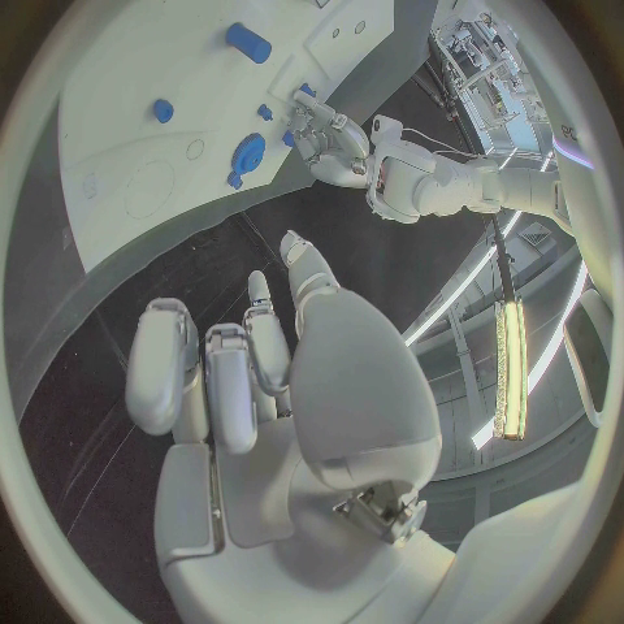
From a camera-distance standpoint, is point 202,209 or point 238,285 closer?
point 202,209

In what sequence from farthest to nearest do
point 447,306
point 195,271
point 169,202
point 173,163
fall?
point 447,306, point 195,271, point 169,202, point 173,163

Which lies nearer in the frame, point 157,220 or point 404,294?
point 157,220

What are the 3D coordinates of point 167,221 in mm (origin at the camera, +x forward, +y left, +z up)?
(194, 203, 105)

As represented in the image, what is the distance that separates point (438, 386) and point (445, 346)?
52.7 cm

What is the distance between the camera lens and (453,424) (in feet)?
5.97

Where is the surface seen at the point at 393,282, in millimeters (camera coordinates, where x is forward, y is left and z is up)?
(1136, -611, 163)

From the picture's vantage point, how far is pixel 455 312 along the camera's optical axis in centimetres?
222.3

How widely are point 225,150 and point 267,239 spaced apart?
2.680 feet

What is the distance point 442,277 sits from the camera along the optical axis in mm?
1097

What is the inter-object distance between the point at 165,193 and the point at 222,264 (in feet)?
2.12

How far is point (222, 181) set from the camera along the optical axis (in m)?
0.24

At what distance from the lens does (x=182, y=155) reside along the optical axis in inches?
5.30

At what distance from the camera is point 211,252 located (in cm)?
71.1

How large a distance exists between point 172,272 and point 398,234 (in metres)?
1.24

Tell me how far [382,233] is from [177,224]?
106.0 cm

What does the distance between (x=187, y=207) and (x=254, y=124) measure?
0.455 feet

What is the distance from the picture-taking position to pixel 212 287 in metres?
0.73

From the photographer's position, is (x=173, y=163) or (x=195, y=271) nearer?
(x=173, y=163)

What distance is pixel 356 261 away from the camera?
1.08 meters

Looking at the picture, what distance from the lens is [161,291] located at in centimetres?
57.0

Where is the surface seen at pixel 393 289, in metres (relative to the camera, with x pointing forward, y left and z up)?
(1.156, -0.620, 0.128)

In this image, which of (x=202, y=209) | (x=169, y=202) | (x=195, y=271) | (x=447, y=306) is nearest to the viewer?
(x=169, y=202)
